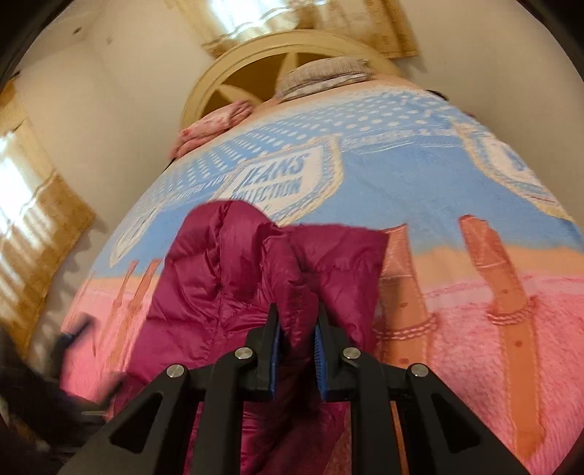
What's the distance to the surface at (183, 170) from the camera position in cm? 89.9 centimetres.
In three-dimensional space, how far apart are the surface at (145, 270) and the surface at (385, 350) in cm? 49.4 centimetres.
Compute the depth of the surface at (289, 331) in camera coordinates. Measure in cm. 9.3 centimetres.
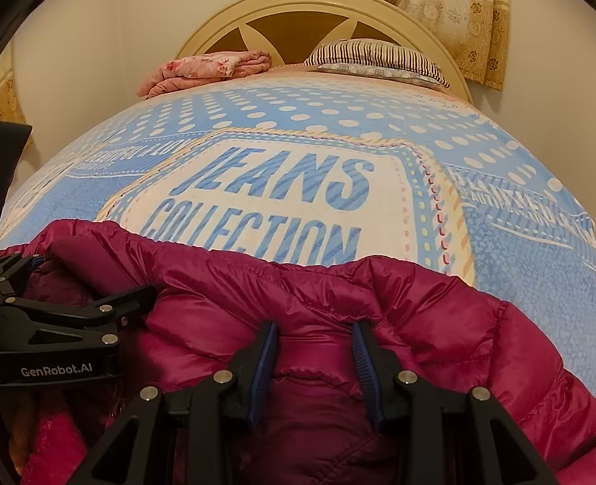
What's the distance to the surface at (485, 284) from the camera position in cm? 12.8 centimetres.
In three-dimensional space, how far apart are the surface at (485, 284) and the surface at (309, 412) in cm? 13.2 centimetres.
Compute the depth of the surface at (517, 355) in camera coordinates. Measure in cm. 7.5 centimetres.
